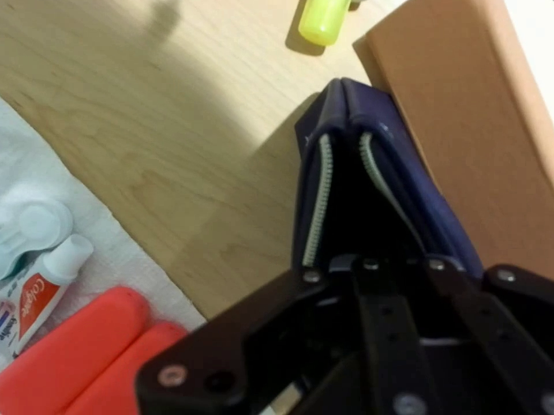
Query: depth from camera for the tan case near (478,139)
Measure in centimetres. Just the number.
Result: 19.1
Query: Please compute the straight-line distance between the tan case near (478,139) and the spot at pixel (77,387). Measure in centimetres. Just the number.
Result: 26.5
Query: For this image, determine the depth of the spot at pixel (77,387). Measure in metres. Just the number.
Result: 0.263
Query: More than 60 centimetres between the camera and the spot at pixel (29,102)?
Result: No
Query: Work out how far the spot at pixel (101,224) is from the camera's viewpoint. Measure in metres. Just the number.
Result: 0.265
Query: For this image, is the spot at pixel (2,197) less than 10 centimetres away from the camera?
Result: No
